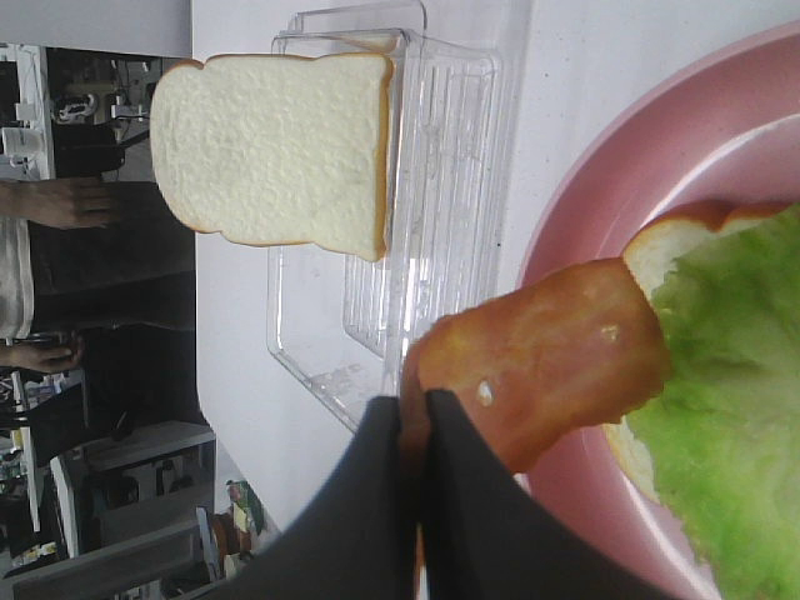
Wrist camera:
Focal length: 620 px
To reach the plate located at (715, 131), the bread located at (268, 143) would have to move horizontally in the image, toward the right.
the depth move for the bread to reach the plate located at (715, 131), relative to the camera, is closer
